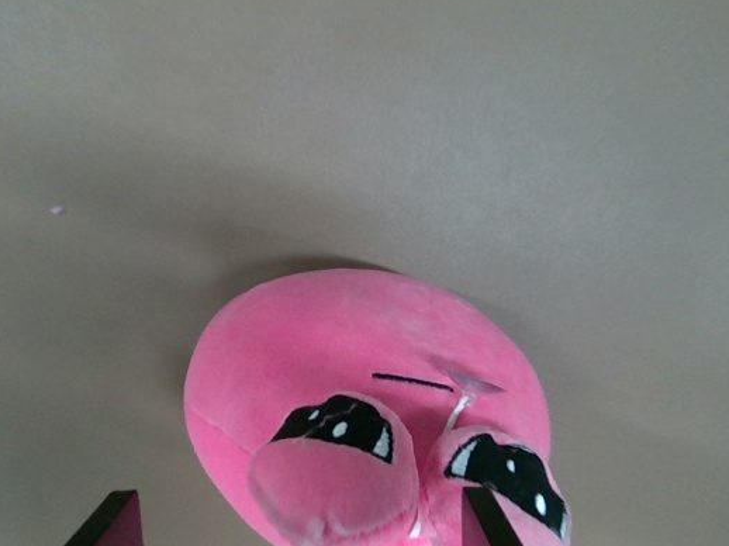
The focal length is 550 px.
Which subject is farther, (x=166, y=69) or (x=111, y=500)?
(x=166, y=69)

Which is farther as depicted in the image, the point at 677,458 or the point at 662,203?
the point at 677,458

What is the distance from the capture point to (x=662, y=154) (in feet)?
1.075

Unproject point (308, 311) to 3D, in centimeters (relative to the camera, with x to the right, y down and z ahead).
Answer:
(-2.5, 1.8, 24.5)

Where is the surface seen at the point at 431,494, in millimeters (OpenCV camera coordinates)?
(22, 72, 174)

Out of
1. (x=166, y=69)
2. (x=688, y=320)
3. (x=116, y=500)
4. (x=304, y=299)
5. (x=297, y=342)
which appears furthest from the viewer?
(x=688, y=320)

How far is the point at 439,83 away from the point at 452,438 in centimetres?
21.1

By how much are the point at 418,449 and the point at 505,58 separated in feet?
0.759

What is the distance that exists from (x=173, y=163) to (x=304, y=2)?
0.119 metres

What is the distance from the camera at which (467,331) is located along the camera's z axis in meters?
0.255

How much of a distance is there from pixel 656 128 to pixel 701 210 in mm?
57

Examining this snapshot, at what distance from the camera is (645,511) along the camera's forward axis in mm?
366

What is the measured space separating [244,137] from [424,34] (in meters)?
0.118

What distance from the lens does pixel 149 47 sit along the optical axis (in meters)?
0.313

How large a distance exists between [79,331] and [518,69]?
0.312 m

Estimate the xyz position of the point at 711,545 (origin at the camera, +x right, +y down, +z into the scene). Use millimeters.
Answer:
(236, 186, 371)

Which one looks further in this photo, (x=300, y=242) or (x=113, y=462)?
(x=113, y=462)

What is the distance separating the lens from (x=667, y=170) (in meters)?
0.329

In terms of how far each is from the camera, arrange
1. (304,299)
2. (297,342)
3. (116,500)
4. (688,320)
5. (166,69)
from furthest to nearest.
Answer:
(688,320) → (166,69) → (304,299) → (297,342) → (116,500)

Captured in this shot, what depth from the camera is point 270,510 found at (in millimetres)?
159

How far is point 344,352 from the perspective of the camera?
22.4cm

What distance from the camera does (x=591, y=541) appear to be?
0.369m

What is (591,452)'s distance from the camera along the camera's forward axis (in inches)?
14.11
